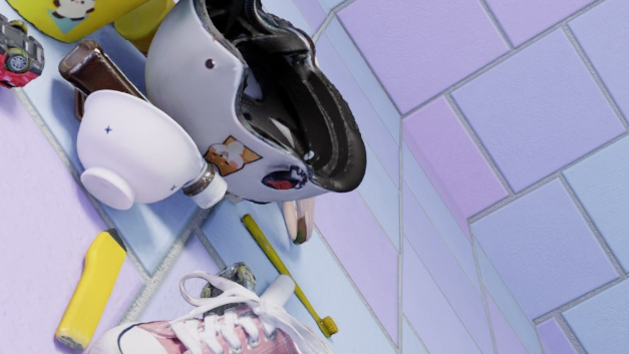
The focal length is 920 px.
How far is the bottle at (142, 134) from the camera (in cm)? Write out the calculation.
Edge pixels: (64, 57), (214, 206)
Actual size across the line of sight ≈ 19.8 cm
Size in the image = √((214 - 64)² + (206 - 57)²) = 211 px
Distance = focal length × actual size / size in the image = 920 × 19.8 / 211 = 86.3 cm
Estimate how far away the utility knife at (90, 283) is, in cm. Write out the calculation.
Edge pixels: (114, 231), (68, 347)
Actual size across the line of sight ≈ 9.5 cm
Size in the image = √((114 - 68)² + (347 - 231)²) = 125 px
Distance = focal length × actual size / size in the image = 920 × 9.5 / 125 = 69.9 cm
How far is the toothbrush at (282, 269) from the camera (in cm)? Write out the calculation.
Edge pixels: (244, 214), (333, 335)
Actual size across the line of sight ≈ 18.2 cm
Size in the image = √((333 - 244)² + (335 - 214)²) = 150 px
Distance = focal length × actual size / size in the image = 920 × 18.2 / 150 = 111.6 cm
